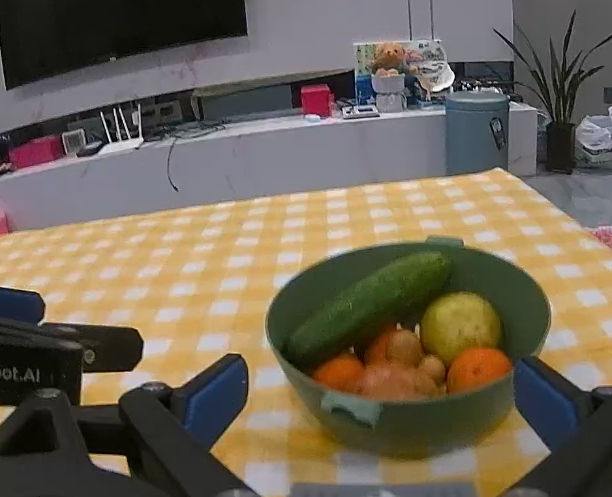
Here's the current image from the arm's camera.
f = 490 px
The yellow checked cloth at (x=205, y=275) sits 1.9 ft from the camera.
The distance from the camera to the spot at (x=336, y=98) comes out to 7.1 ft.
The photo places the spot at (x=565, y=199) at a depth of 5.7 ft.
Between the spot at (x=460, y=331) and the spot at (x=508, y=45), the more distant from the lens is the spot at (x=508, y=45).
